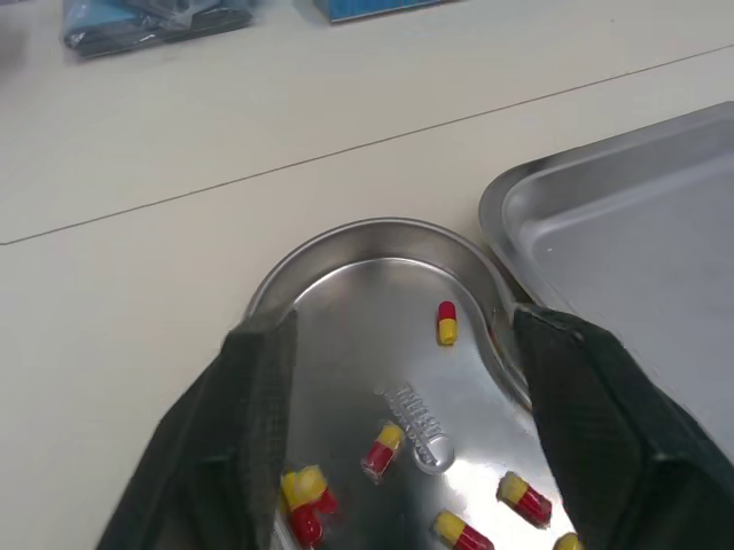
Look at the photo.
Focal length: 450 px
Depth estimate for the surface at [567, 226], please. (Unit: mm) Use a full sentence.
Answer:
The surface at [567, 226] sits 230 millimetres from the camera.
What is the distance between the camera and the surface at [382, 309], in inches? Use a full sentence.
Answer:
The distance from the camera to the surface at [382, 309] is 7.8 inches.
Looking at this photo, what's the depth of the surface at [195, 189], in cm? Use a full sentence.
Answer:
The surface at [195, 189] has a depth from the camera of 25.2 centimetres.
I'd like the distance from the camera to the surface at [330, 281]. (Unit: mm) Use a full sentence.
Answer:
The surface at [330, 281] sits 207 millimetres from the camera.
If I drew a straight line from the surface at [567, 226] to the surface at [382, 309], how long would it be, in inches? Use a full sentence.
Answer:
The actual distance between the surface at [567, 226] and the surface at [382, 309] is close to 4.3 inches.
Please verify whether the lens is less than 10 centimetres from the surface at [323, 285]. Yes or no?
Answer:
no
